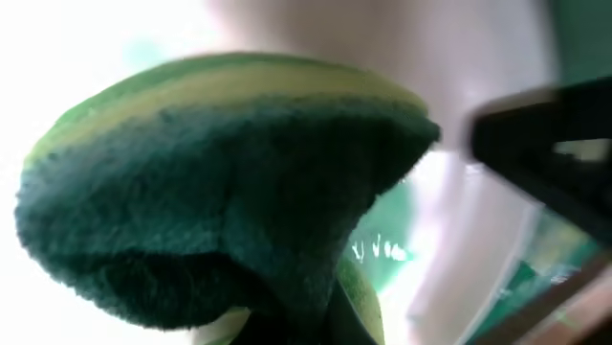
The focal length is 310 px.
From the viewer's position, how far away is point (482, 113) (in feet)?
0.315

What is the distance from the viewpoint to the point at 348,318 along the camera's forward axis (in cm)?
6.3

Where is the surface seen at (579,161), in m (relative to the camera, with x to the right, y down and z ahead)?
(0.080, -0.003, 0.090)

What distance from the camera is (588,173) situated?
0.287ft

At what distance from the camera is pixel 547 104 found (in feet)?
0.270

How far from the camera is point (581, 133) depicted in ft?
0.264

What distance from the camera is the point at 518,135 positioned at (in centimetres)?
9.0

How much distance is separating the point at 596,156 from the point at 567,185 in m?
0.017

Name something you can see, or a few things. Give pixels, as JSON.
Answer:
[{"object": "white plate", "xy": [383, 38]}]

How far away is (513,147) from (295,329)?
81mm

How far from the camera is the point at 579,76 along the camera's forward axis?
0.128 meters

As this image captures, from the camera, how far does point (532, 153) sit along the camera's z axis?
0.091 m

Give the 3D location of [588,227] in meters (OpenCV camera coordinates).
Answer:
(0.078, 0.015, 0.085)
